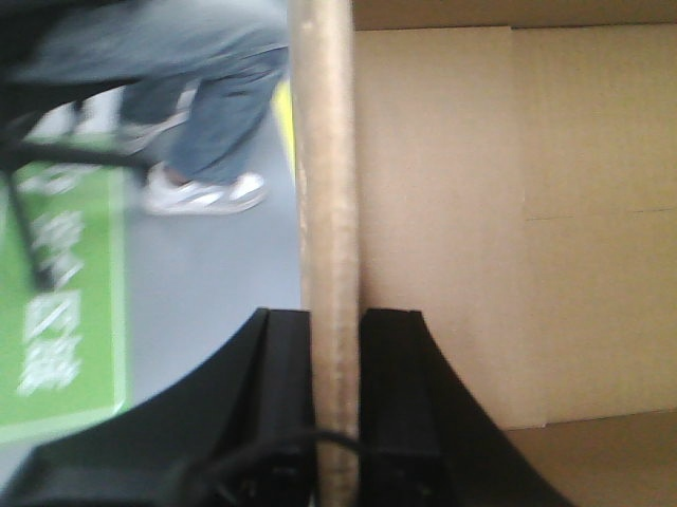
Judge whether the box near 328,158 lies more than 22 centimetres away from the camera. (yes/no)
No.
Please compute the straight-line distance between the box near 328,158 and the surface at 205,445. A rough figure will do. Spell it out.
Five centimetres.
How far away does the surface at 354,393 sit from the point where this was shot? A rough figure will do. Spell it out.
Nine centimetres.
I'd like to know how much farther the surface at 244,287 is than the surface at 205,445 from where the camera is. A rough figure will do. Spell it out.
Ninety-nine centimetres.
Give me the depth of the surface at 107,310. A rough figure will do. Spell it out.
One hundred two centimetres.
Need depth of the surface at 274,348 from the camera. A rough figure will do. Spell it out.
Ten centimetres.
